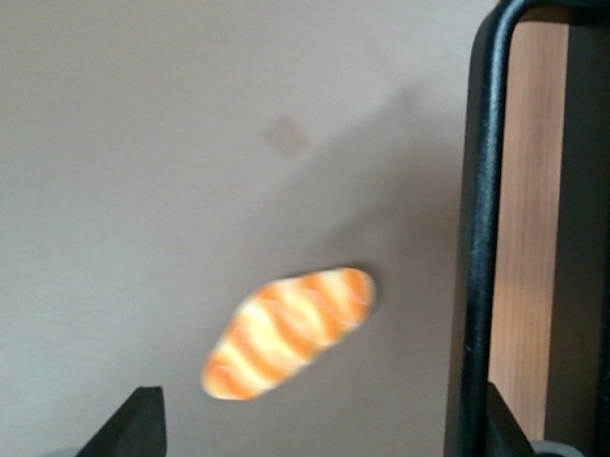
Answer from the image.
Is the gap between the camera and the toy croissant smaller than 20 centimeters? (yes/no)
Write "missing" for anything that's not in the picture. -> No
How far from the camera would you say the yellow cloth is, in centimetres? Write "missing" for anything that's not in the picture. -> missing
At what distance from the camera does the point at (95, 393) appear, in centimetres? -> That's 40.3 centimeters.
